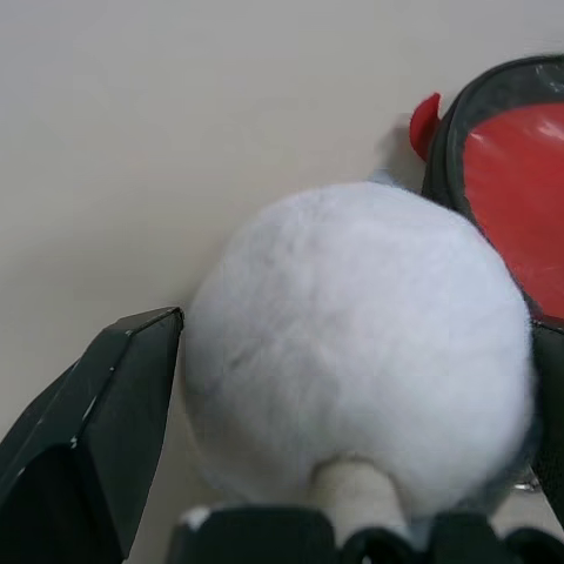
The white fluffy ball @ (358, 340) is approximately 6 cm in width.
The estimated depth of the white fluffy ball @ (358, 340) from the camera is 7 cm.
